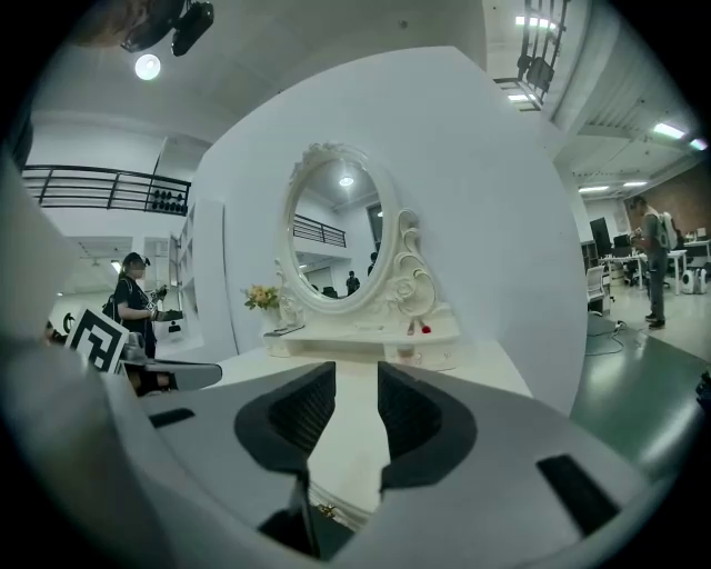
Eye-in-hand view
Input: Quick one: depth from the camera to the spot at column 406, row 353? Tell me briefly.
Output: Approximately 0.260 m.
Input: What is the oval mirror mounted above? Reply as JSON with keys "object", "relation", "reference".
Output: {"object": "oval mirror", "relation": "on", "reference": "white dressing table"}
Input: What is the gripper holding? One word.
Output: Nothing
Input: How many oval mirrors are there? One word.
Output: One
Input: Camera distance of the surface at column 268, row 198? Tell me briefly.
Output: 0.827 m from the camera.
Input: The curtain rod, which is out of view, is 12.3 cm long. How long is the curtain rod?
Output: 12.3 cm
